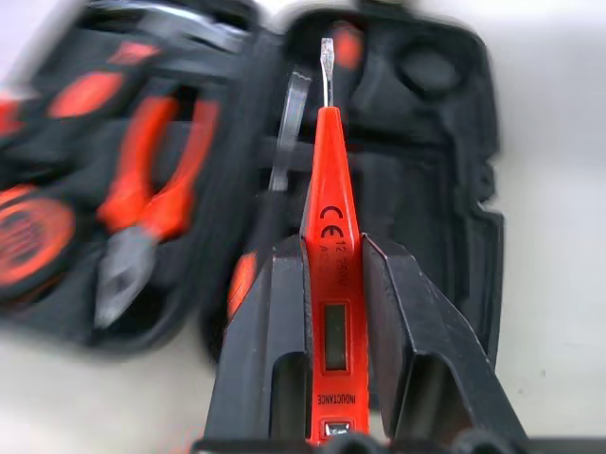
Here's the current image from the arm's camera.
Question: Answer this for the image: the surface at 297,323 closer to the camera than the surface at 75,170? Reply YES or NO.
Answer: YES

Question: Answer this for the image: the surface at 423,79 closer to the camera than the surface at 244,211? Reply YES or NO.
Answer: NO

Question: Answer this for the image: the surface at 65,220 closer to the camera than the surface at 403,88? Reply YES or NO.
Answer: YES

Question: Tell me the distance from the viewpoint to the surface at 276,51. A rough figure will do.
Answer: 24 centimeters

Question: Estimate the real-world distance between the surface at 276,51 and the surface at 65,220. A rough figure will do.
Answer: 16 centimeters

